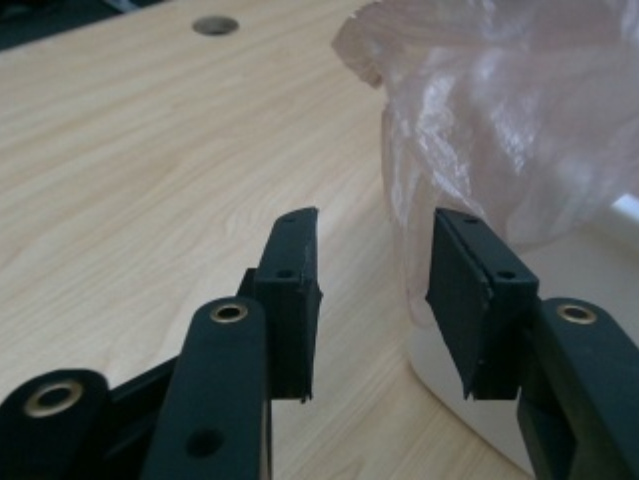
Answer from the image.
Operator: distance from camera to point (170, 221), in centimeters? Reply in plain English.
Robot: The z-distance from the camera to point (170, 221) is 28.8 cm.
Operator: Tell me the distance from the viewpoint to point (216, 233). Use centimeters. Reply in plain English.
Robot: The range from the camera to point (216, 233) is 28.3 cm.
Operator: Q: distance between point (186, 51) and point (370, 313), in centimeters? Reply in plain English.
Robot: The vector from point (186, 51) to point (370, 313) has a length of 33.6 cm.
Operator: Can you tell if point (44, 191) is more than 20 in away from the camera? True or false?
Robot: false
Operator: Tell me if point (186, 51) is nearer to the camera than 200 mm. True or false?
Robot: false
